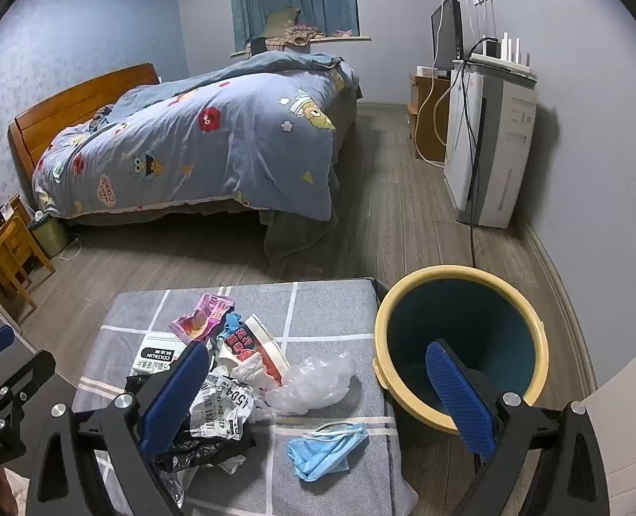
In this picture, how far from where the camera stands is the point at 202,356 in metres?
0.099

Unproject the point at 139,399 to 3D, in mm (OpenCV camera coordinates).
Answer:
(-57, 44, 64)

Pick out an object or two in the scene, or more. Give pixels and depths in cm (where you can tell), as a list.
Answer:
- clear plastic bag (317, 378)
- yellow-rimmed bin (462, 347): 45.1 cm

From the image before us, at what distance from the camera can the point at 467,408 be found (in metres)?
0.070

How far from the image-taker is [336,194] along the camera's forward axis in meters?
1.134

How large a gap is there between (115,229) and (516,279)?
1796mm

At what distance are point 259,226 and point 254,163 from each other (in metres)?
0.377

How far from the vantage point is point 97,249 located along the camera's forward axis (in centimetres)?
104.1

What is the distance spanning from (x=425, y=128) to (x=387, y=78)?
1756 millimetres

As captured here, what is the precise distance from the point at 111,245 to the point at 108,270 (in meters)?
0.210

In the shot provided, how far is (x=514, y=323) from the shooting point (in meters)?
0.334

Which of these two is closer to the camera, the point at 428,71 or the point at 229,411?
the point at 229,411

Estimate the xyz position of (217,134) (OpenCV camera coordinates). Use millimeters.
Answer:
(-275, -344, 656)

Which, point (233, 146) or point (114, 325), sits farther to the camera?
point (233, 146)

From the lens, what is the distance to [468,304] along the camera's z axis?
0.400 metres

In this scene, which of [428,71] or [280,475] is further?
[428,71]

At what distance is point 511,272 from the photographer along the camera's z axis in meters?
0.714

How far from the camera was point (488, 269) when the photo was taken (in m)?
0.735
